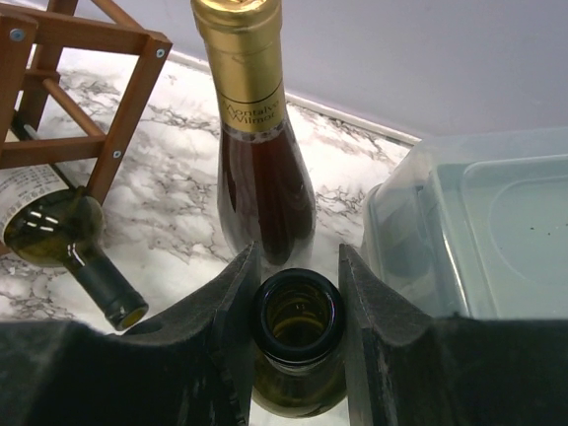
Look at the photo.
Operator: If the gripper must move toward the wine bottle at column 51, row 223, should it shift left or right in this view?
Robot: left
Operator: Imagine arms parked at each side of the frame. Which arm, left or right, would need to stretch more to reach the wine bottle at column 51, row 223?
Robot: right
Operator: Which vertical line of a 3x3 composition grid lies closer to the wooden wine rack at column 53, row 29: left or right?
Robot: left
